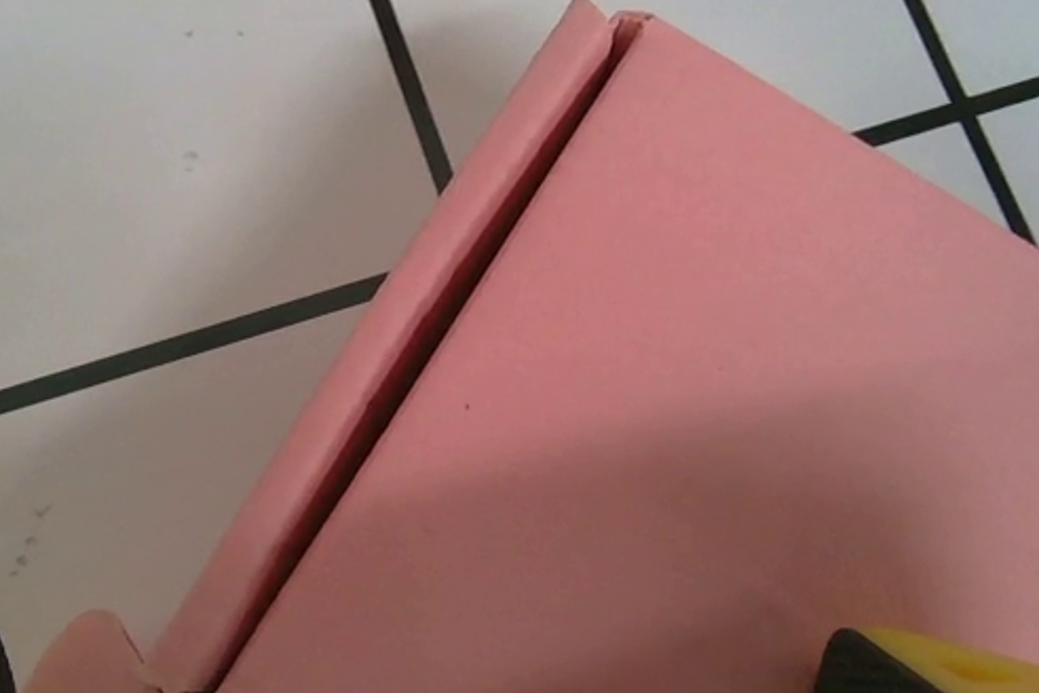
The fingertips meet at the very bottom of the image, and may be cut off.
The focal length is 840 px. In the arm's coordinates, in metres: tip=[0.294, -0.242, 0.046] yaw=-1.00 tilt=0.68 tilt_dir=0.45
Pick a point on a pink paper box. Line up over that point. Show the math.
Pink paper box: at (697, 394)
Spot straight below the gripper: (414, 666)
Gap right in the picture: about 0.034 m
Gap up in the picture: about 0.031 m
Picture right, in the arm's axes = (cos(yaw), sin(yaw)) = (cos(-1.00), sin(-1.00)) = (0.540, -0.841)
Picture up, in the arm's axes = (-sin(yaw), cos(yaw)) = (0.841, 0.540)
Move = gap right * picture right + gap up * picture up = 0.034 * (0.540, -0.841) + 0.031 * (0.841, 0.540) = (0.044, -0.012) m
Goal = tip + move = (0.294, -0.242) + (0.044, -0.012) = (0.338, -0.254) m
Length of the move = sqrt(0.044^2 + (-0.012)^2) = 0.046 m
Already lined up (within 0.02 m)? 0.046 >= 0.02, so no
